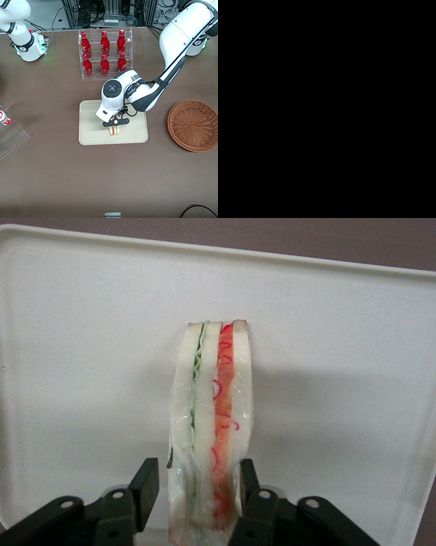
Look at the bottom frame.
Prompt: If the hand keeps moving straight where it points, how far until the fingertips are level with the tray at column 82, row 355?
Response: 0.063 metres.

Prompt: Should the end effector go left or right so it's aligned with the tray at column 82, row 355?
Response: Left.

